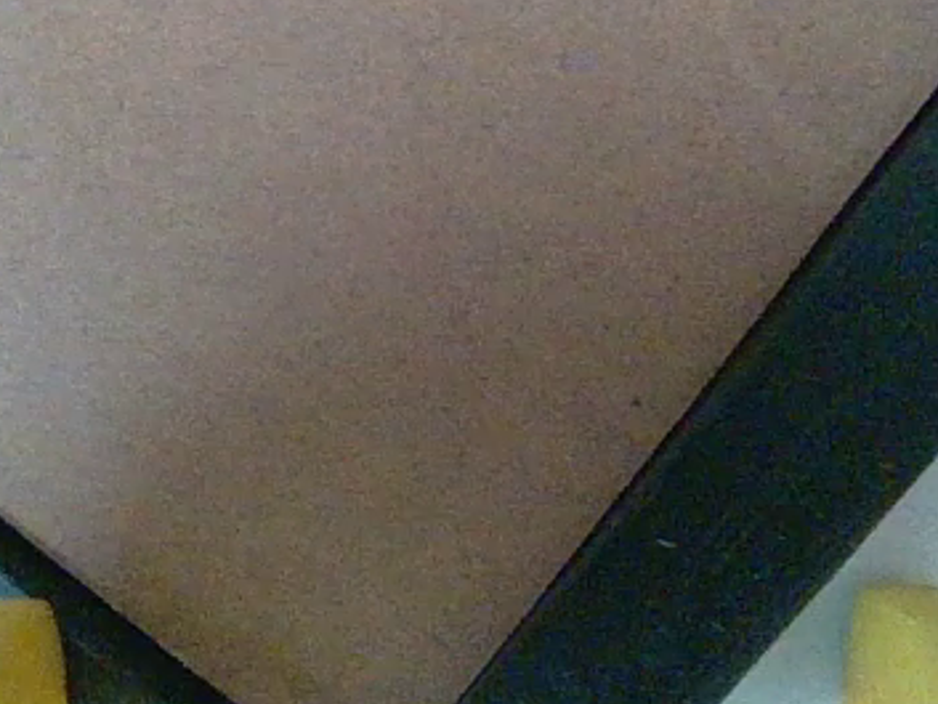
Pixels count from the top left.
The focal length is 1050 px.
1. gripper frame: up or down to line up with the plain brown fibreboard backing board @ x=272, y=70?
up
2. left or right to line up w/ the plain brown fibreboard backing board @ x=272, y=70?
left
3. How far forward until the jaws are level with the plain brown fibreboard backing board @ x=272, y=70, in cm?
2.4
